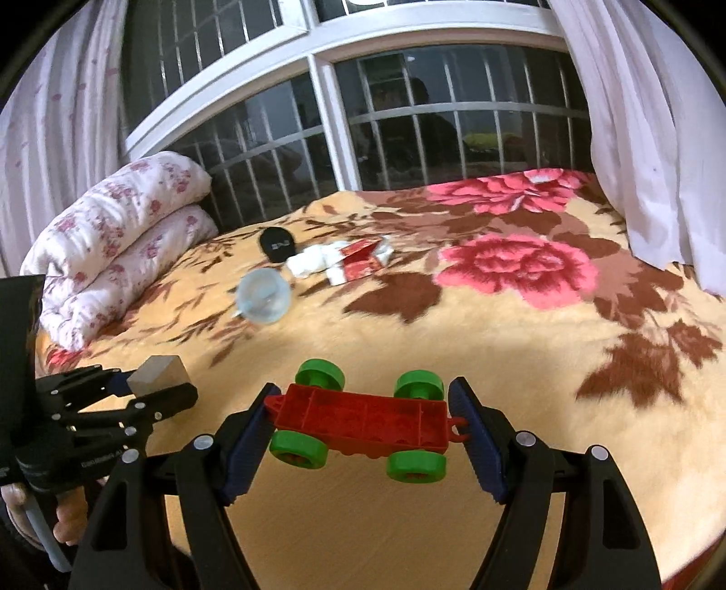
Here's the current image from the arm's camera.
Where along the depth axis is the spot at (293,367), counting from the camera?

22 cm

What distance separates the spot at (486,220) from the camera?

41 cm

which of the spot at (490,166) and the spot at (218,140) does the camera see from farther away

the spot at (218,140)

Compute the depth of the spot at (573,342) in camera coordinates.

18 cm

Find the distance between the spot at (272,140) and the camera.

70 cm

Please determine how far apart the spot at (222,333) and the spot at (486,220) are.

42 cm

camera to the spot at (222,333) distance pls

30 cm

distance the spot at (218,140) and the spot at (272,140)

23 cm

